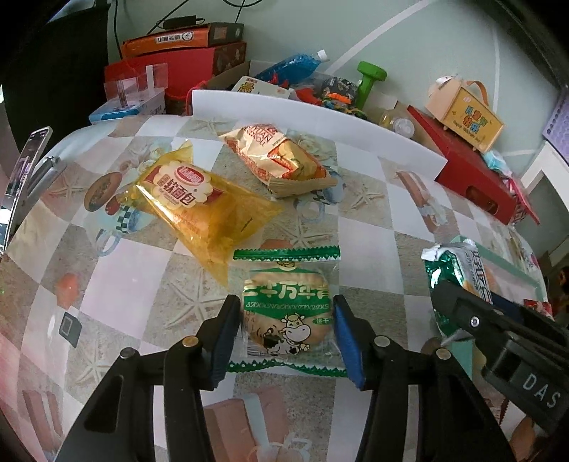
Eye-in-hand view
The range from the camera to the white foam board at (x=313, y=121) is 0.260 metres.
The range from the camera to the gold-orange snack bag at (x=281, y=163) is 0.158 metres.
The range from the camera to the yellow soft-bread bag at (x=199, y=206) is 0.116 metres.
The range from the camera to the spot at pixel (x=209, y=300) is 0.132 metres.
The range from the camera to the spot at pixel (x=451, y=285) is 0.096 metres.
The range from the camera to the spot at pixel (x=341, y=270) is 0.162 metres.
